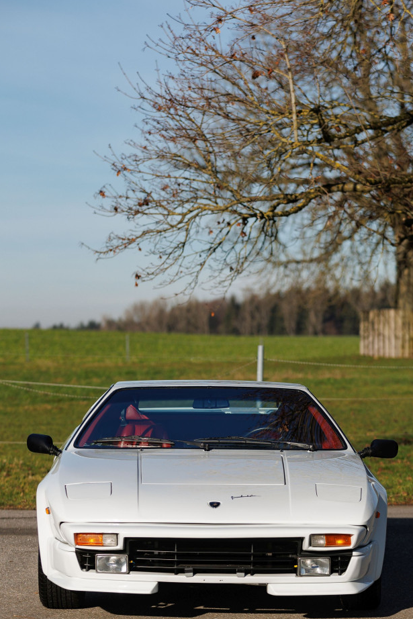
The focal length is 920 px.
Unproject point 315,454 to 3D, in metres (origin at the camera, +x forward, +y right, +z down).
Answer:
(5.77, 0.69, 0.91)

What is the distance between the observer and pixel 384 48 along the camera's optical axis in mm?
10933

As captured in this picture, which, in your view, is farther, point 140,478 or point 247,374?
point 247,374

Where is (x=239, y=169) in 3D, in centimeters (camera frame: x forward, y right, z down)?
(1147, 41, -176)

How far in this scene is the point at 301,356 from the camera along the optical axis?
196 ft

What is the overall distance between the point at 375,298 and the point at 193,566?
30856mm

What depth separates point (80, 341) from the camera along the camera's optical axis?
65256mm

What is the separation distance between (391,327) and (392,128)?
27152 mm

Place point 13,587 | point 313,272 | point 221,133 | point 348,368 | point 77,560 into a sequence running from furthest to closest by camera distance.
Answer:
point 348,368
point 313,272
point 221,133
point 13,587
point 77,560

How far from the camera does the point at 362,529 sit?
4887mm

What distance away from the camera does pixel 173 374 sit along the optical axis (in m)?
35.7

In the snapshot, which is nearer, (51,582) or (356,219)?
(51,582)

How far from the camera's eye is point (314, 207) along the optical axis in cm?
1164

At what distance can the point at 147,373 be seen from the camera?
120 feet

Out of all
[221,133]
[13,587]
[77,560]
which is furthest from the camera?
[221,133]

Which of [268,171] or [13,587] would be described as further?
[268,171]

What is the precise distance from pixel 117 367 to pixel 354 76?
3080 cm

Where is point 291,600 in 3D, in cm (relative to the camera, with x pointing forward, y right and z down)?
(551, 51, 174)

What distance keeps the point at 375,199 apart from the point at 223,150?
1.96 m

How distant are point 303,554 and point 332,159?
23.0 ft

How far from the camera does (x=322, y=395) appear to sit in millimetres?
27732

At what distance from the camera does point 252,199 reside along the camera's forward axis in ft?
36.7

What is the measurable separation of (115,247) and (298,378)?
77.6 feet
